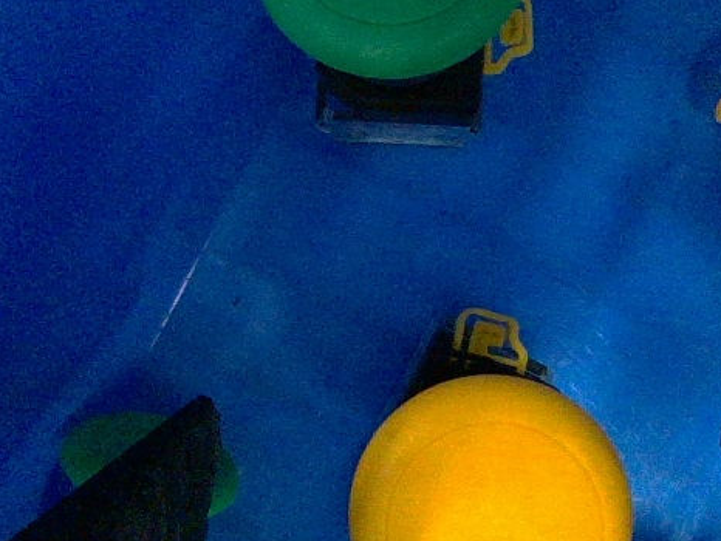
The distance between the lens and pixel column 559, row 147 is 151 mm.
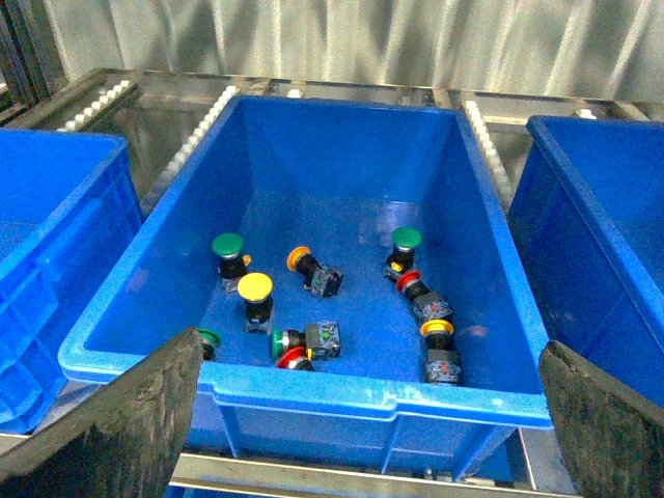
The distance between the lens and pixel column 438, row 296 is 530 mm.
